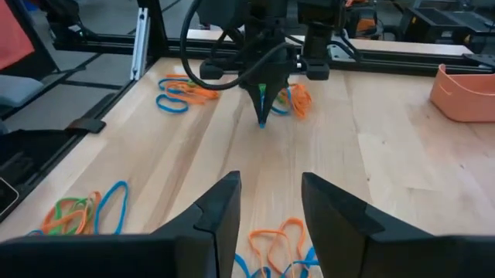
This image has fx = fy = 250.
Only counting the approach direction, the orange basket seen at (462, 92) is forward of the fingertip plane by 28.4 centimeters.
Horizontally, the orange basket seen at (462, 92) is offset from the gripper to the right.
